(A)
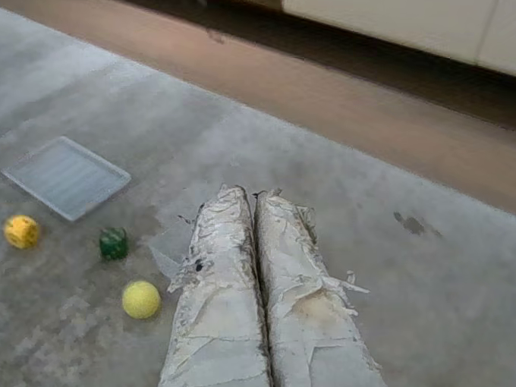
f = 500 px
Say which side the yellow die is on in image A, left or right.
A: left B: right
A
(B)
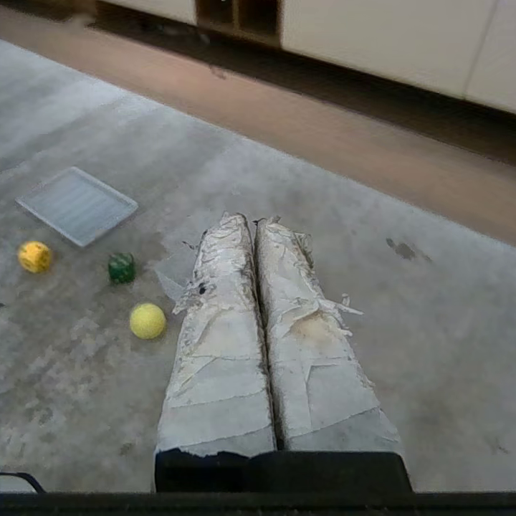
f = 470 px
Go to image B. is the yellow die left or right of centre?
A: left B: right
A
